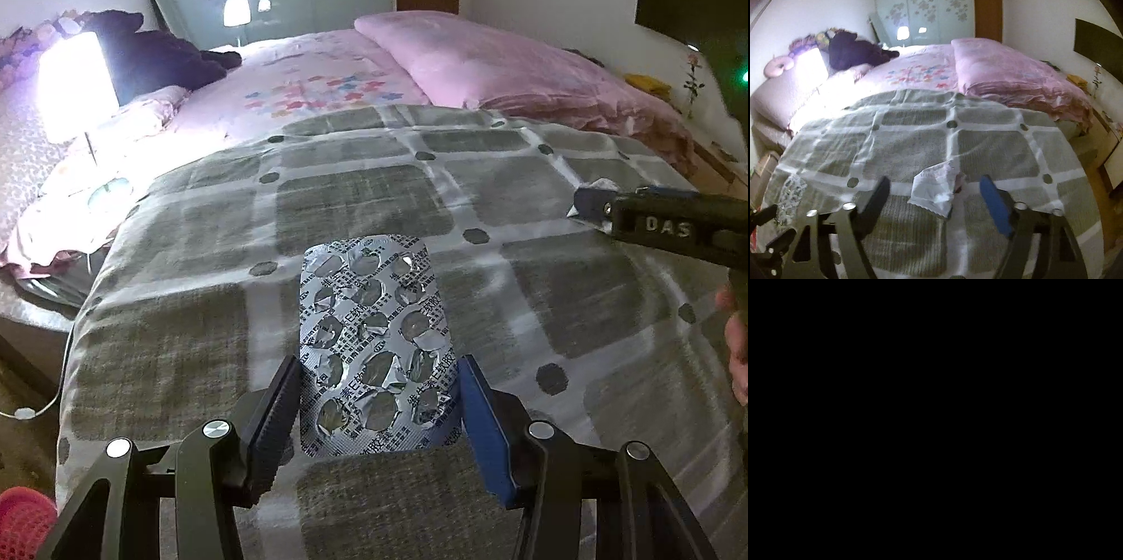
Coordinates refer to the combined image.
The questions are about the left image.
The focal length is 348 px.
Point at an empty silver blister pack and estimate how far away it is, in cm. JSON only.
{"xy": [377, 338], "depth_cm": 12.4}
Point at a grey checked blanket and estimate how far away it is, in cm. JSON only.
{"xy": [353, 203], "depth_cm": 23.0}
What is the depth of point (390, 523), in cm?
10.6
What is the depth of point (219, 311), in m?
0.169
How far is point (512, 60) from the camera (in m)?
0.722
